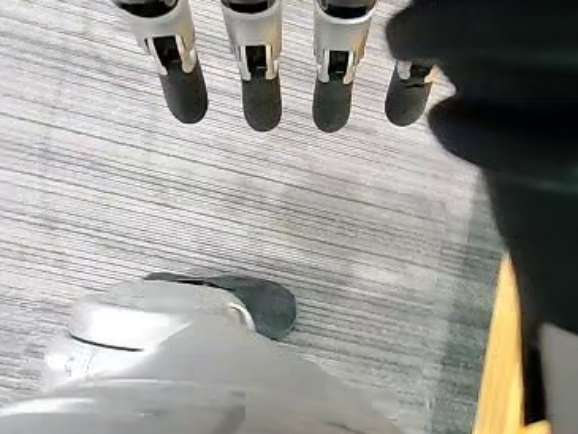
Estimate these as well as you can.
The camera is separated from the spot at x=0, y=241 by 55 centimeters.
From where the picture was taken, the spot at x=59, y=216 is about 56 centimeters away.
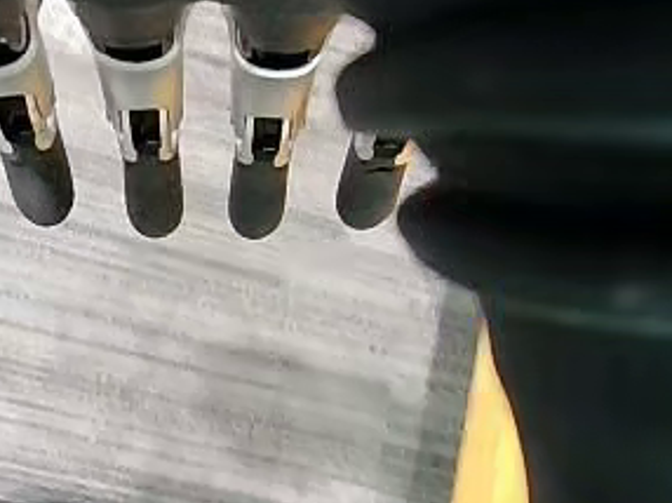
The camera is separated from the spot at x=17, y=76 by 14 centimeters.
From where the picture was taken, the spot at x=344, y=490 is about 59 centimeters away.
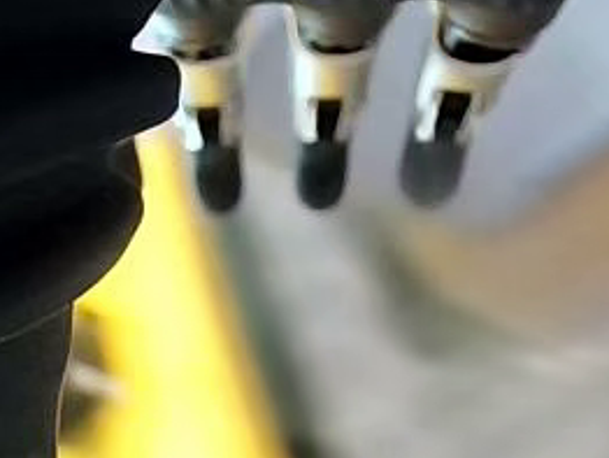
The camera is separated from the spot at x=524, y=8 by 11 centimeters.
From where the picture was taken, the spot at x=191, y=138 is about 16 centimeters away.
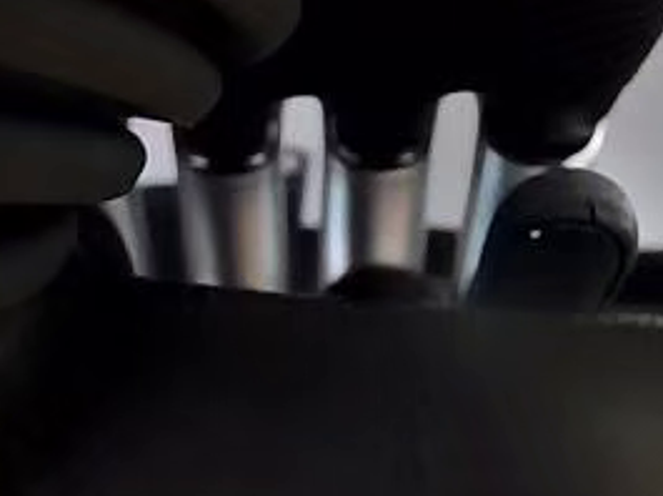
The camera is separated from the spot at x=611, y=472 by 8 centimeters.
From where the picture was taken, the spot at x=118, y=61 is about 6 centimeters away.
